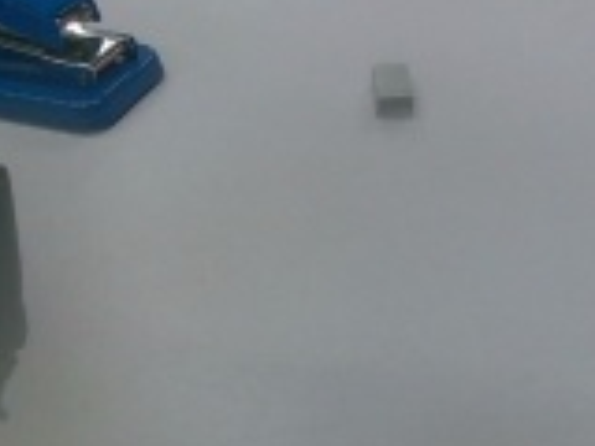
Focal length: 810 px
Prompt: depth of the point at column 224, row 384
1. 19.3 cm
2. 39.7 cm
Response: 1. 19.3 cm

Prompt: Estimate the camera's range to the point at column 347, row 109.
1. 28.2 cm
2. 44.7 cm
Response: 1. 28.2 cm

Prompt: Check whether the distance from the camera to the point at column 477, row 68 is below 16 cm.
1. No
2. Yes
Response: 1. No

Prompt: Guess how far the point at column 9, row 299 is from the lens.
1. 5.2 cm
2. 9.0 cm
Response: 2. 9.0 cm

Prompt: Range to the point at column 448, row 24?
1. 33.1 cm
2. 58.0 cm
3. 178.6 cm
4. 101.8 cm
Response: 1. 33.1 cm

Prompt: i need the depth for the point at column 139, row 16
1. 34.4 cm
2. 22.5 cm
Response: 1. 34.4 cm

